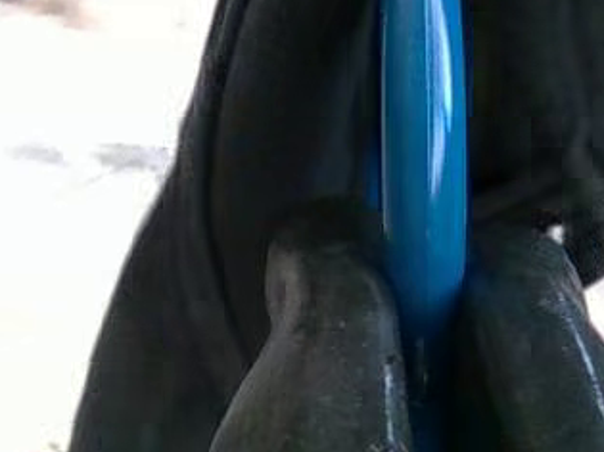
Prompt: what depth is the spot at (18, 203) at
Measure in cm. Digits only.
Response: 89.4

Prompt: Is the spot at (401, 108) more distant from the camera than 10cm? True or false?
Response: False.

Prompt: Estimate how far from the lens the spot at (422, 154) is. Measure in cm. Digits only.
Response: 7.9

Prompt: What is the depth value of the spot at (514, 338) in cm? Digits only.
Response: 6.8

